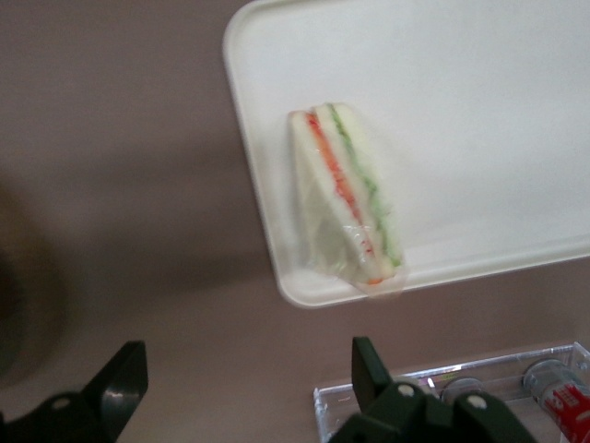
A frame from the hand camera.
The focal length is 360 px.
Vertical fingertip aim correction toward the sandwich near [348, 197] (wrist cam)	up
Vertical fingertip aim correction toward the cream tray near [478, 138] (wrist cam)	up
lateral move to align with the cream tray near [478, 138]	right by 0.172 m
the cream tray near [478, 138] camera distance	0.312 m
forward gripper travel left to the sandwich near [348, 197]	0.162 m
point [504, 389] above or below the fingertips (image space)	below
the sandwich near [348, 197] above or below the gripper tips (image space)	above
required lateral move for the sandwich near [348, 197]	right
